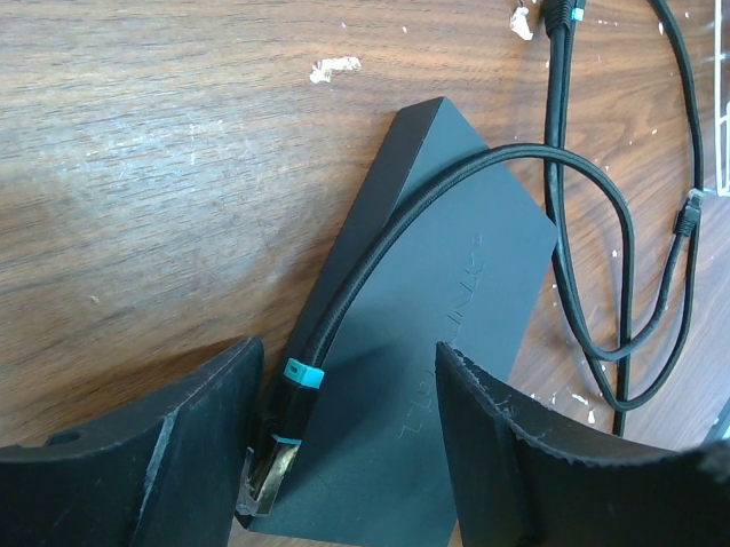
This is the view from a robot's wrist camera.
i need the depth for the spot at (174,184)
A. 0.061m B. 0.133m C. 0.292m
B.
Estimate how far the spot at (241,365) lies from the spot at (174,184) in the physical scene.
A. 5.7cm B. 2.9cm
A.
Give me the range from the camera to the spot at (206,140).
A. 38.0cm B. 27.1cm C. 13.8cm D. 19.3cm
C.
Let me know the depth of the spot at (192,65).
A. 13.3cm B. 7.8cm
A.
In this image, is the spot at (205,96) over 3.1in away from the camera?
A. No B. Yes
B.
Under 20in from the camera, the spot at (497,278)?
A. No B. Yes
B.
